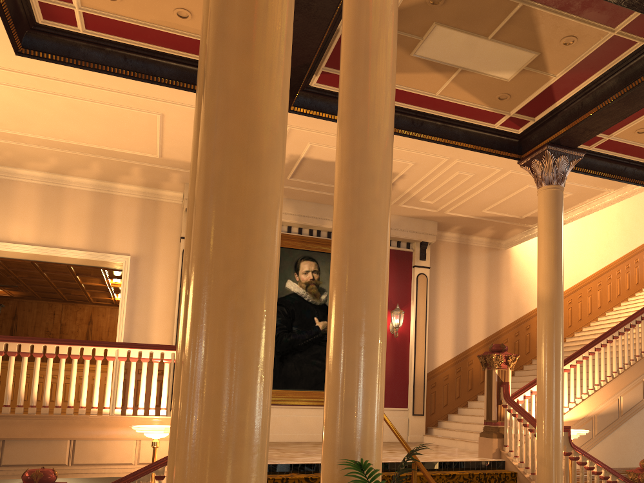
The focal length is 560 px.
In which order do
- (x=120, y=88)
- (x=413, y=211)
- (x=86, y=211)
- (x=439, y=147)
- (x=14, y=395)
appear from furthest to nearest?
1. (x=14, y=395)
2. (x=413, y=211)
3. (x=86, y=211)
4. (x=439, y=147)
5. (x=120, y=88)

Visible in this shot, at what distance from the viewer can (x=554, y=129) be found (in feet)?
25.1

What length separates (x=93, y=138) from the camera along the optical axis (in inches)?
374

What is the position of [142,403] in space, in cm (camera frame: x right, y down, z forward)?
(-218, 199, 687)

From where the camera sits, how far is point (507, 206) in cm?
1125

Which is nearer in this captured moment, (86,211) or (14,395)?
(86,211)

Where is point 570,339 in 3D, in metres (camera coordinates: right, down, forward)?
(6.16, 2.35, 13.19)

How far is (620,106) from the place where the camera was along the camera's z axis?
6761 millimetres

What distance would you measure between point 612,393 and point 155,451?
7.30 meters

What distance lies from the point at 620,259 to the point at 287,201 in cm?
916

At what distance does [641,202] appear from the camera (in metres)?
15.1

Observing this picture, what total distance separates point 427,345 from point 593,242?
5.80m

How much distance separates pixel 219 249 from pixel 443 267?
11.2m

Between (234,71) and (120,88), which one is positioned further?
(120,88)

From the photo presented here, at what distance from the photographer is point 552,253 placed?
297 inches

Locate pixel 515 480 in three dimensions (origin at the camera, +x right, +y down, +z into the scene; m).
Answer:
(2.80, 3.38, 7.39)

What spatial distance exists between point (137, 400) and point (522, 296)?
893 centimetres

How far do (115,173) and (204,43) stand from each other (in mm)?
8051

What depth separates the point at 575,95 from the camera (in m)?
7.14

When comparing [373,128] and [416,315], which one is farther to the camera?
[416,315]

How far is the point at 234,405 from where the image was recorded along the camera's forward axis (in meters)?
2.01

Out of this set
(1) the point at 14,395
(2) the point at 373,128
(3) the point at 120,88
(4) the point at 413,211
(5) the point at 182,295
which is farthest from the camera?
(1) the point at 14,395

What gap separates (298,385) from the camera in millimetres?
10986
